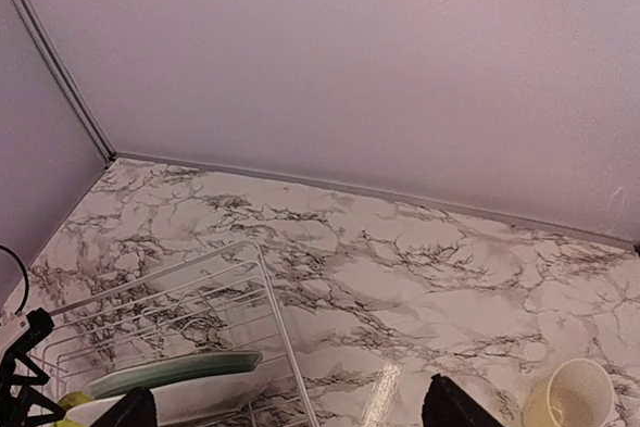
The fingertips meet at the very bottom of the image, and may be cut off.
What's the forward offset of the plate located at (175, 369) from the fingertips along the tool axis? 134 millimetres
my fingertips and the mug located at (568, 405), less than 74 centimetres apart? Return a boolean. true
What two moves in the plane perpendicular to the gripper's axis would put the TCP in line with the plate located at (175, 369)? 86 millimetres left; 142 millimetres down
